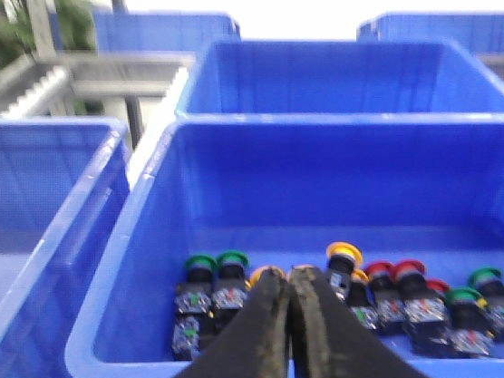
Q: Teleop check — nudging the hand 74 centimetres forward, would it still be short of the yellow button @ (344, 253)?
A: no
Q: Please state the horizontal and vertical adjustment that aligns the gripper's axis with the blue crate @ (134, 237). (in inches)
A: 4.5 to the left and 3.0 down
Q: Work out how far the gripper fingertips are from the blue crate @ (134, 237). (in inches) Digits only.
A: 10.0
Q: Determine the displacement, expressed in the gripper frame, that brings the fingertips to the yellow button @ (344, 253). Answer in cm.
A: 6.3 to the right, 14.5 down and 31.9 forward
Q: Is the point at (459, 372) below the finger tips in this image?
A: yes
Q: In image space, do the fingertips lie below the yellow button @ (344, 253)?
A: yes
